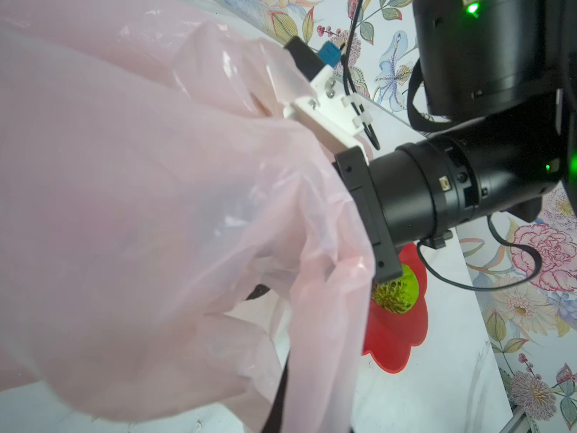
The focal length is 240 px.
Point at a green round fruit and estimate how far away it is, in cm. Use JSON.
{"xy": [399, 296], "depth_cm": 33.9}
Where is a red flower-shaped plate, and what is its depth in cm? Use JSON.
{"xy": [401, 337], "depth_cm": 34.0}
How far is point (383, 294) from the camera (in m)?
0.348
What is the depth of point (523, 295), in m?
0.616
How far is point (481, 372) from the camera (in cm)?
52.5
